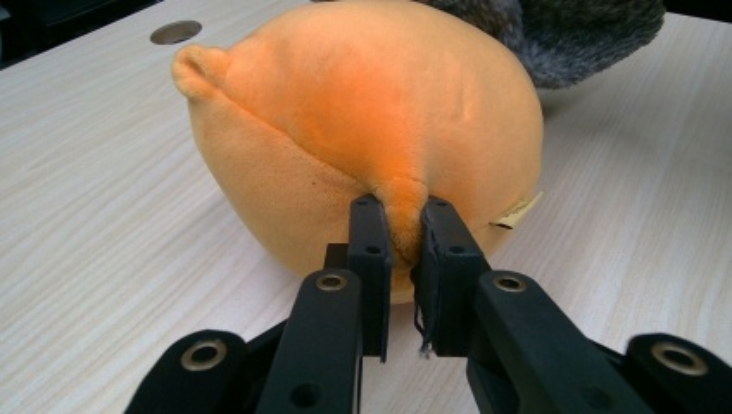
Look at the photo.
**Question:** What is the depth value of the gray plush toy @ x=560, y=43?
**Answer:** Its depth is about 19.3 centimetres.

